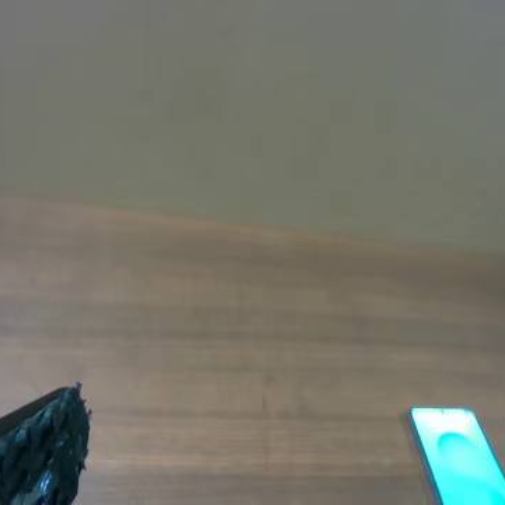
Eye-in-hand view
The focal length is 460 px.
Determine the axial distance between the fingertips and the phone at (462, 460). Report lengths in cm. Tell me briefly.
20.8 centimeters along the approach axis.
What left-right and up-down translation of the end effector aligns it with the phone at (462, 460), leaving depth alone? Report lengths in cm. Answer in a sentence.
The offset is 13.6 centimeters right and 26.9 centimeters down.
